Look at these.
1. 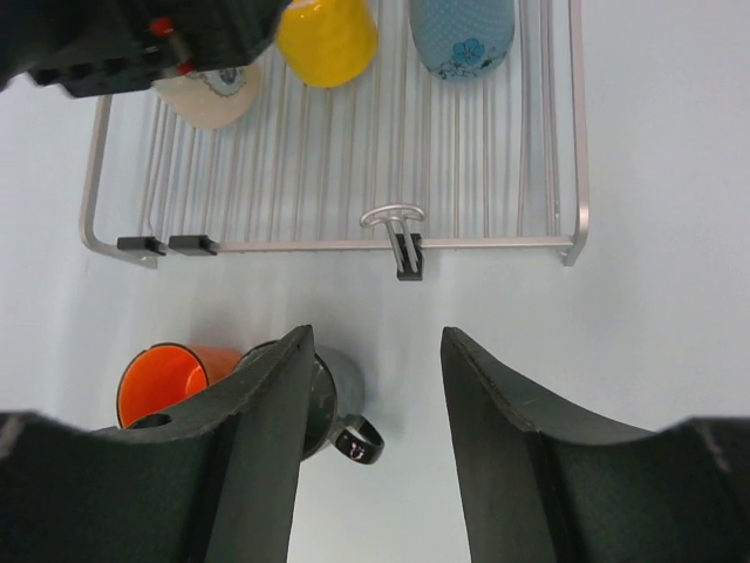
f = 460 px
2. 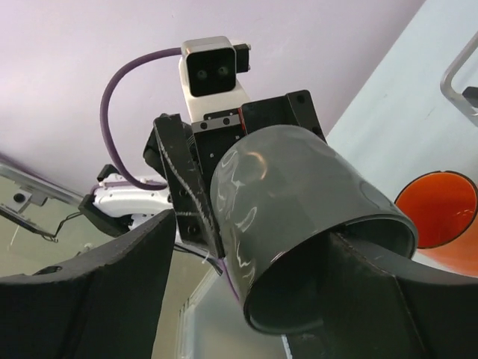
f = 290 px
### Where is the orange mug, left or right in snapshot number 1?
left

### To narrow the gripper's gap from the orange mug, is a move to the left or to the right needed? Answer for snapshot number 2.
right

